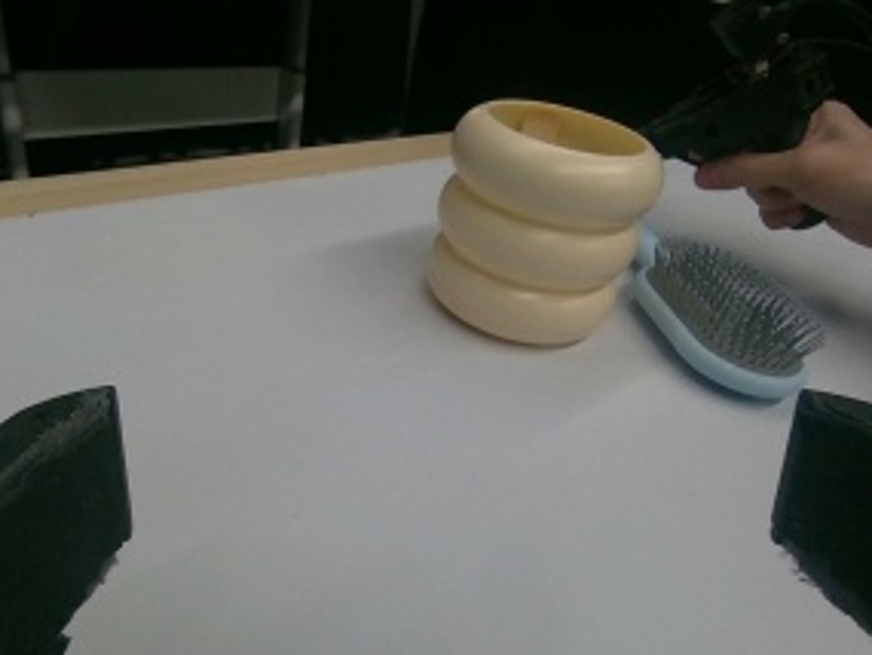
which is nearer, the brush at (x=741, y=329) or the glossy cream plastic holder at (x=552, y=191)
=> The glossy cream plastic holder.
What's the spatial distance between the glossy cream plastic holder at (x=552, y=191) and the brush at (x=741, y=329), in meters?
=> 0.136 m.
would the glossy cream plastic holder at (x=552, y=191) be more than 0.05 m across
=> Yes.
